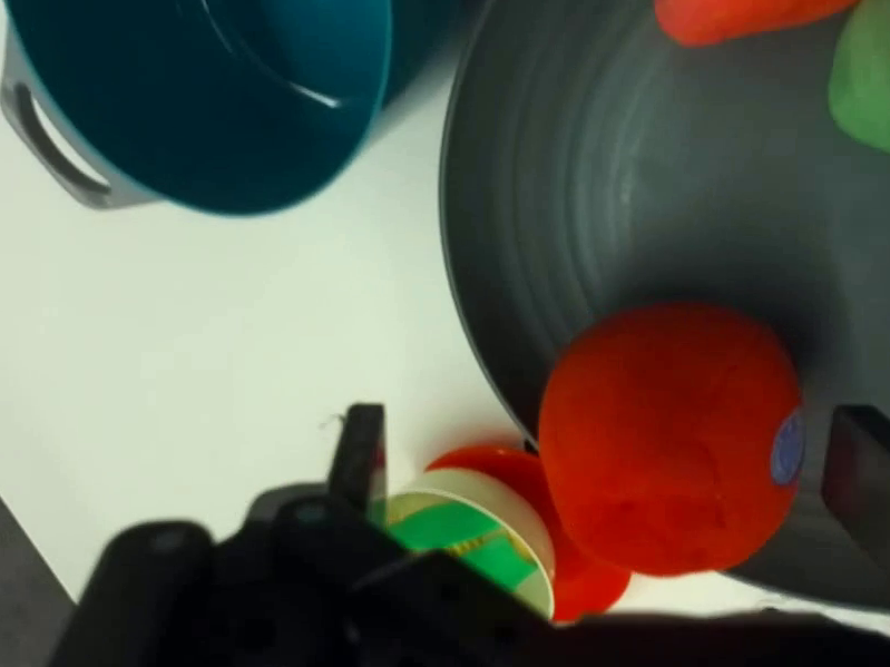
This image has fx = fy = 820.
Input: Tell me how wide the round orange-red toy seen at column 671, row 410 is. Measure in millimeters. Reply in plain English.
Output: The round orange-red toy seen at column 671, row 410: about 71 millimeters.
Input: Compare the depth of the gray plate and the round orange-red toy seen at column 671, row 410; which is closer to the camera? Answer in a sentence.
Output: It looks like the round orange-red toy is nearer.
